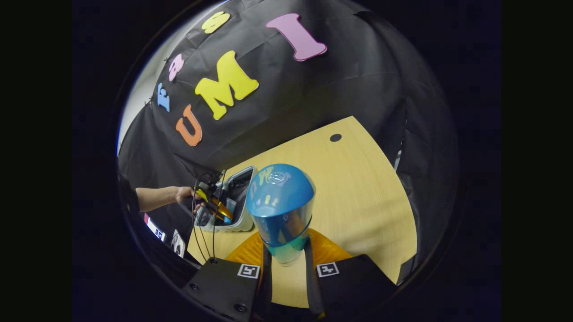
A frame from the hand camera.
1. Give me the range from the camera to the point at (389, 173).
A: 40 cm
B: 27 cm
A
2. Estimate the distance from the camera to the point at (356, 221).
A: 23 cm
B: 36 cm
B
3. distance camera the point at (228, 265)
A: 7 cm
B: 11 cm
A
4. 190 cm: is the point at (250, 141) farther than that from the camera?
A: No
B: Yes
A
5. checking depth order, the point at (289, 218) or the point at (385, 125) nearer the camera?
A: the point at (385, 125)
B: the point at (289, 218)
B
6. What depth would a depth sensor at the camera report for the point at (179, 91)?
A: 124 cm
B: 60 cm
B
